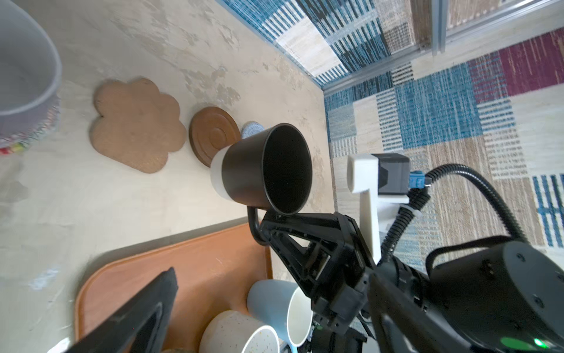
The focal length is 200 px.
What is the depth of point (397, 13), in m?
0.540
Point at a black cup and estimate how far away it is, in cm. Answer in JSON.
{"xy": [261, 169], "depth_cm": 17.9}
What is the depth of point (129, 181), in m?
0.261
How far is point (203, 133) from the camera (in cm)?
34.5
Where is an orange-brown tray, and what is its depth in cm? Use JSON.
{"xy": [218, 262], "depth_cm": 34.3}
